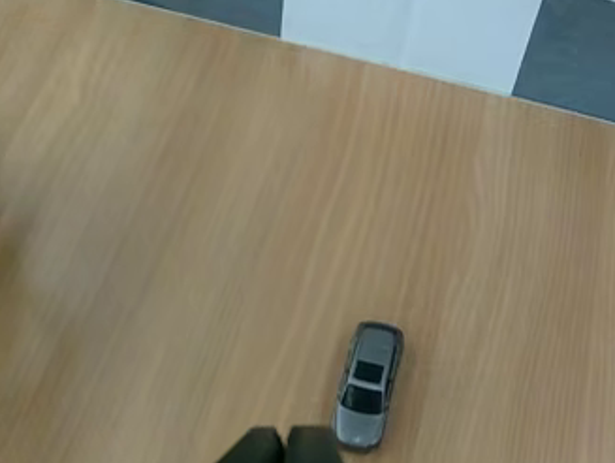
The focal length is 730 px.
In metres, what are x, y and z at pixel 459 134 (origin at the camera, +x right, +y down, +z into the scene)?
(0.095, -0.060, 0.449)

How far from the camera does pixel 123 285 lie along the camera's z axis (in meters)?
0.40

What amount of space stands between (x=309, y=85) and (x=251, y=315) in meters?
0.16

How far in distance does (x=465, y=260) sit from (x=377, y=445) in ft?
0.39

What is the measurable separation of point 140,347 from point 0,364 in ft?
0.22

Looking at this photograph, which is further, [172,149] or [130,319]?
[172,149]

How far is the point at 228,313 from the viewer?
390 mm

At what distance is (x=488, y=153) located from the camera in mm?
443

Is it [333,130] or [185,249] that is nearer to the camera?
[185,249]

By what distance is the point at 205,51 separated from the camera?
0.47m

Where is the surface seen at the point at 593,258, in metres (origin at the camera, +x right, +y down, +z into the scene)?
(0.167, 0.016, 0.411)

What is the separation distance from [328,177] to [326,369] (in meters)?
0.12

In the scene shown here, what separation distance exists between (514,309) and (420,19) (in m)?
0.19

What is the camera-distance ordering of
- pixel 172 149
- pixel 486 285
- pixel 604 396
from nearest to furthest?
pixel 604 396 < pixel 486 285 < pixel 172 149

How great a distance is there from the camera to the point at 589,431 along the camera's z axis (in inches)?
14.34

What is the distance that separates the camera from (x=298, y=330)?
38.7 cm

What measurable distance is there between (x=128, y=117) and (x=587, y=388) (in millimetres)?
306

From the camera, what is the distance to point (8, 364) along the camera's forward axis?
0.38 metres

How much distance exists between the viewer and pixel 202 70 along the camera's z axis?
18.39 inches

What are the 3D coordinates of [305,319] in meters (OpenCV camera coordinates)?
(0.000, 0.047, 0.390)

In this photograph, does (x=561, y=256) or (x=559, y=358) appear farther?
(x=561, y=256)

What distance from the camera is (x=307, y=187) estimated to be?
42.8 cm

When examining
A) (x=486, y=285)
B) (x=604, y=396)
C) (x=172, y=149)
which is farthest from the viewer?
(x=172, y=149)
